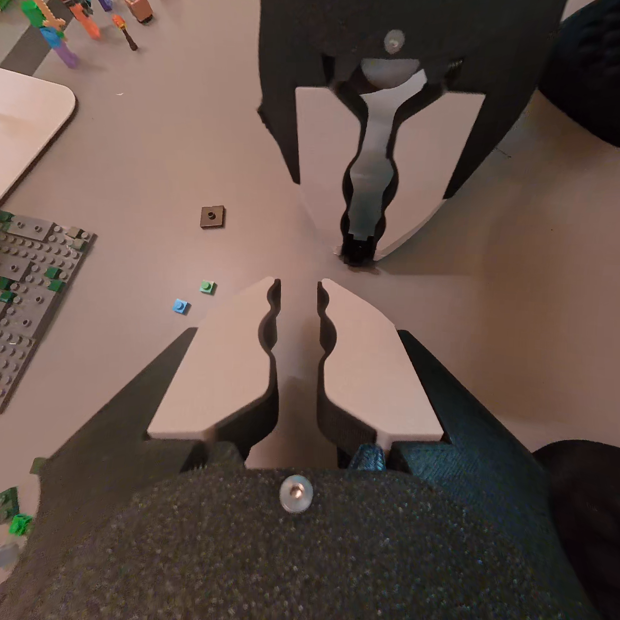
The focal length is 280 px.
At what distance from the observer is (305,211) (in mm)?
192

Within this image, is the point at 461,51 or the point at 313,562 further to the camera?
the point at 461,51

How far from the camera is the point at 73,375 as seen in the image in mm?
173

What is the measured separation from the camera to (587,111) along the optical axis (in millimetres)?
186

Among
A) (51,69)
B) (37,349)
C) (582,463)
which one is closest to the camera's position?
(582,463)

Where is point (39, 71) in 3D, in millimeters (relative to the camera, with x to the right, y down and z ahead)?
(-263, -232, 255)

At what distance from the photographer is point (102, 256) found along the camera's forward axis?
195 millimetres

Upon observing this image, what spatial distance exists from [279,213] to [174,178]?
91mm

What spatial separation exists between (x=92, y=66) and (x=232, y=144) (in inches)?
7.14

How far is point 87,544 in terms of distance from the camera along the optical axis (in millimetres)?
43

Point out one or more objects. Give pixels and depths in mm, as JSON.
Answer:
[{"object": "blue one-stud plate", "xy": [181, 306], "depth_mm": 175}, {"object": "black brick", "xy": [356, 248], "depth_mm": 174}, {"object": "white board", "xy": [12, 127], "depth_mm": 232}, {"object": "green one-stud plate", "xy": [207, 286], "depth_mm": 177}]

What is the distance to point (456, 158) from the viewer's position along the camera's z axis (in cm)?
11.2

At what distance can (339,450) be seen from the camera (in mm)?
151

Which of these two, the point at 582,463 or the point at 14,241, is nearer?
the point at 582,463

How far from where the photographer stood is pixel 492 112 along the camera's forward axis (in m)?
0.098

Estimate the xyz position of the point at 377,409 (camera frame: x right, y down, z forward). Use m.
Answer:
(0.016, 0.024, 0.070)

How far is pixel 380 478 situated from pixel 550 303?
0.556 feet

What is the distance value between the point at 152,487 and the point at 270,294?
73 mm
